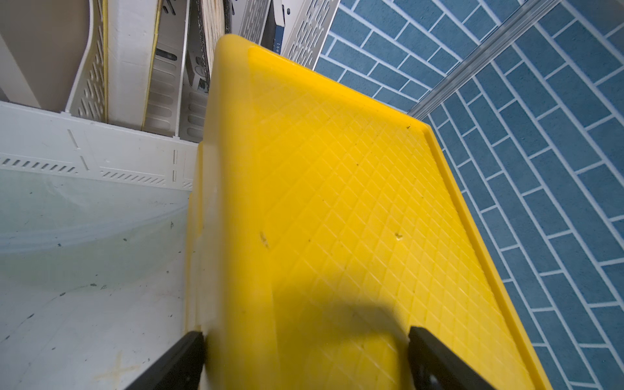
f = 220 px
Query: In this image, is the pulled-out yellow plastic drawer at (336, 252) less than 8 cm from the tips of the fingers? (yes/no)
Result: Yes.
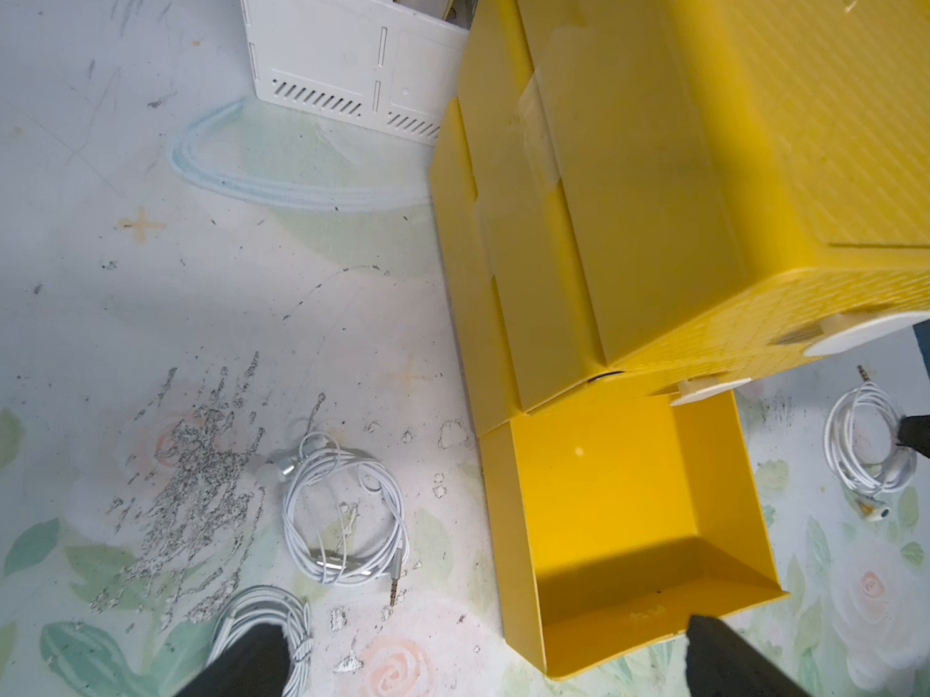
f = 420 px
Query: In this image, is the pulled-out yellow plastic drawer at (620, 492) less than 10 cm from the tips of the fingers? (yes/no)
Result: No.
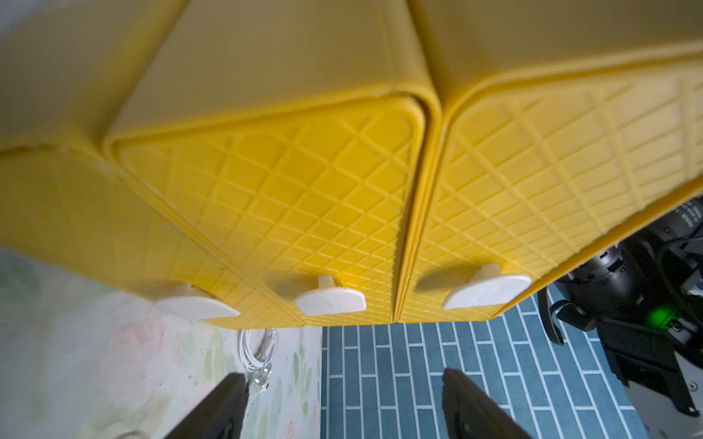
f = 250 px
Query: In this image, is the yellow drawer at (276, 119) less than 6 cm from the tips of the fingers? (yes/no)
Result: No.
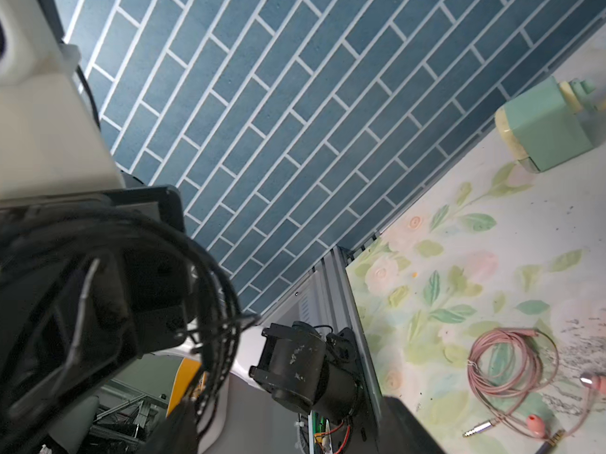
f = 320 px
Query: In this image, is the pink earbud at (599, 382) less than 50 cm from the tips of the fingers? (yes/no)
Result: Yes.
